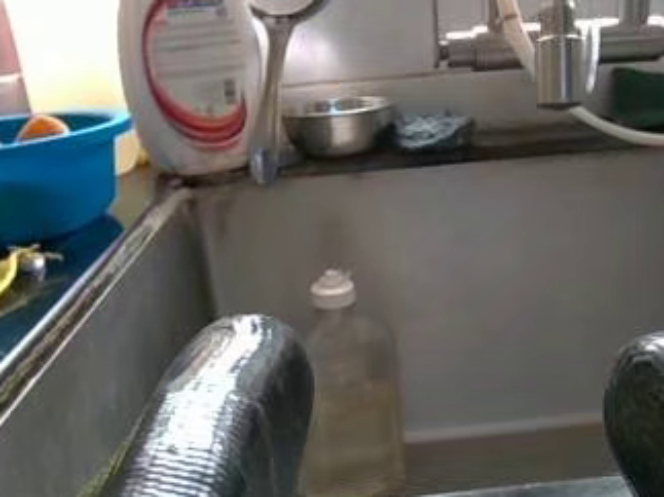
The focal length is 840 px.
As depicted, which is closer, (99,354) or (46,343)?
(46,343)

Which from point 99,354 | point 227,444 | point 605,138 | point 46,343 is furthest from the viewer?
point 605,138

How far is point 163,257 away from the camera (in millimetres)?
493

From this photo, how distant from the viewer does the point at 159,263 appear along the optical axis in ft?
1.599

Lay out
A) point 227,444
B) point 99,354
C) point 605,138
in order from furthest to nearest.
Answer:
1. point 605,138
2. point 99,354
3. point 227,444

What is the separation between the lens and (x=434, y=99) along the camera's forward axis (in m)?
0.621

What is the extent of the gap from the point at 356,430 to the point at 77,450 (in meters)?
0.276

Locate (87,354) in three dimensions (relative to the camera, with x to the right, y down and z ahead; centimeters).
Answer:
(-10.2, 4.5, 35.5)

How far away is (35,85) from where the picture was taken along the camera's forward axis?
1.987ft

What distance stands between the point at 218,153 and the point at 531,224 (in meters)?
0.229

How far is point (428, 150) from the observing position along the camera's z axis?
58.4cm

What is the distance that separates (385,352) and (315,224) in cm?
10.5

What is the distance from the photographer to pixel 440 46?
584 millimetres

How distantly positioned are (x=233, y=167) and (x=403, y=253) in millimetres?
136

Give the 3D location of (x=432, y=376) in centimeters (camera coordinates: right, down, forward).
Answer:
(8.0, 10.0, 63.6)

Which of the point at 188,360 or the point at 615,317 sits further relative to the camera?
the point at 615,317

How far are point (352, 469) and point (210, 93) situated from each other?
0.914 ft

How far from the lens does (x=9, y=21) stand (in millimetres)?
613

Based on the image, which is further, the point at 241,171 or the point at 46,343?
the point at 241,171

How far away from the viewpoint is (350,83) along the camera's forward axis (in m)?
0.627

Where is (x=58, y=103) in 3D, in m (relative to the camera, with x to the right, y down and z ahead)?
(-0.189, -0.100, 0.606)

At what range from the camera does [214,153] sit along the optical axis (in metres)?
0.587

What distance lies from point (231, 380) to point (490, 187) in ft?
1.740
